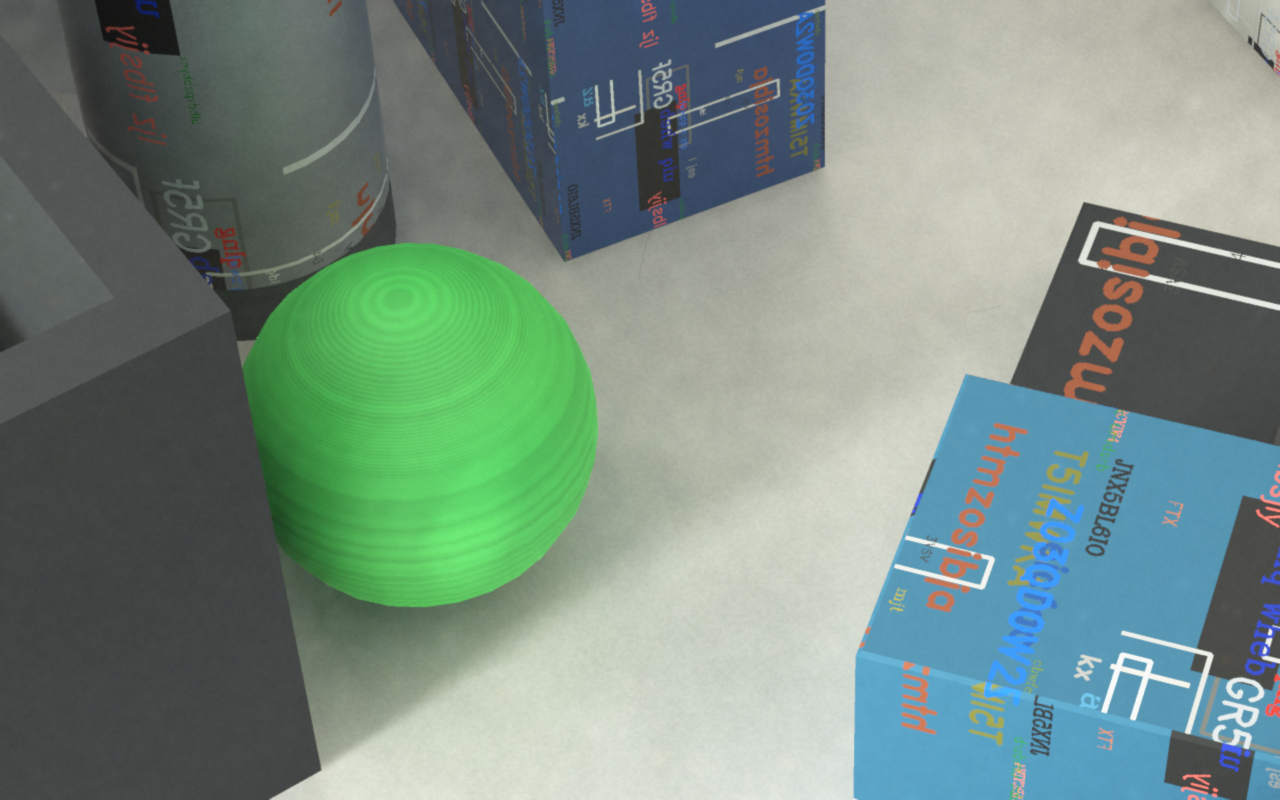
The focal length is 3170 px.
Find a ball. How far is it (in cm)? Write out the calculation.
Pixel: (420, 424)
Edge pixels: (391, 245), (461, 600)
Apparent size = √((461 - 391)² + (600 - 245)²) = 362 px
True size ≈ 6.5 cm
Depth = focal length · true size / apparent size = 3170 · 6.5 / 362 = 56.9 cm
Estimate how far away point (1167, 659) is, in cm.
48.9
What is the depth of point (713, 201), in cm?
66.2
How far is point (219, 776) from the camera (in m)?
0.555
